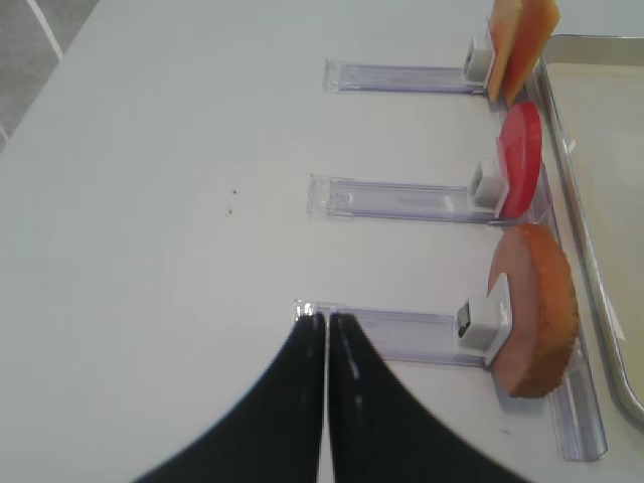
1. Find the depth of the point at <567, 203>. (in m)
Maybe 0.37 meters.
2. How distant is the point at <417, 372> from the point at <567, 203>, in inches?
~7 inches
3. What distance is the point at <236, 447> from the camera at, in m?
0.06 meters or so.
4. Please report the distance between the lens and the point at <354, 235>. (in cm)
Roughly 37 centimeters.
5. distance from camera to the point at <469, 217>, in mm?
372 millimeters from the camera.
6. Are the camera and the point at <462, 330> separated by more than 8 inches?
yes
